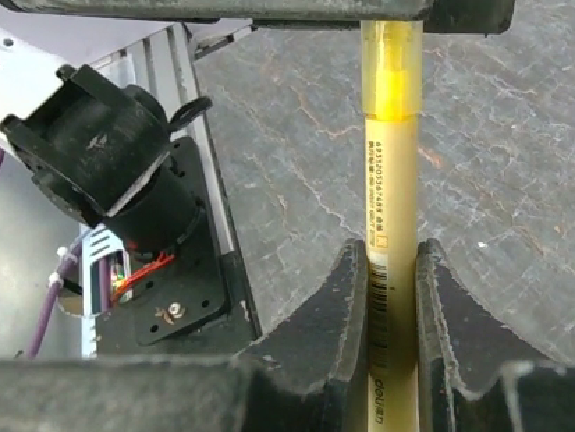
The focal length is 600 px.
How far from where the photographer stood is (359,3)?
3.95 inches

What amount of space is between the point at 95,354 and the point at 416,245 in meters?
0.39

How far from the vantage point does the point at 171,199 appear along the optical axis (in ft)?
1.54

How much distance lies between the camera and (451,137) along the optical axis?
453 mm

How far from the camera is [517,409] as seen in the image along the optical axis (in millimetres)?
34

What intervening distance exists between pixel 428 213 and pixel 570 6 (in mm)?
241

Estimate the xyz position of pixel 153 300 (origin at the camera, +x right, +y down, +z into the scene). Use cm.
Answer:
(-9.4, 6.1, 46.9)

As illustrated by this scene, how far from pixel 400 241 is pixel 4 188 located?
1.978ft

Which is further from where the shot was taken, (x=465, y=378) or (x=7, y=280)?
(x=7, y=280)

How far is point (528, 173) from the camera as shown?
15.91 inches

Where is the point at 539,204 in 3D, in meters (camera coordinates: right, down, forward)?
(0.171, -0.007, 0.387)

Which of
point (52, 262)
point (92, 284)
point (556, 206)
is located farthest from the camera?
point (52, 262)

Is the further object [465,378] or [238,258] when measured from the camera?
[238,258]

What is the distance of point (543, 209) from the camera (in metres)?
0.38

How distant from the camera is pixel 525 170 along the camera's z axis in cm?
40.6

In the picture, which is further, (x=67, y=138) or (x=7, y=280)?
(x=7, y=280)

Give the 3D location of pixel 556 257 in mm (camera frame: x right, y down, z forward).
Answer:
(170, 27, 360)

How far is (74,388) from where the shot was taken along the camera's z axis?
0.123ft

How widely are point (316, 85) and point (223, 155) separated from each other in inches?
4.15

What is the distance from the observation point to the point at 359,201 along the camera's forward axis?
454 mm

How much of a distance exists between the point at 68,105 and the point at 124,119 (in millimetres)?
34

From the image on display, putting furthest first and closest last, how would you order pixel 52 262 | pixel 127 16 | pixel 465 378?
pixel 52 262 > pixel 127 16 > pixel 465 378

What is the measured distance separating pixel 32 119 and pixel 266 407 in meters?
0.39
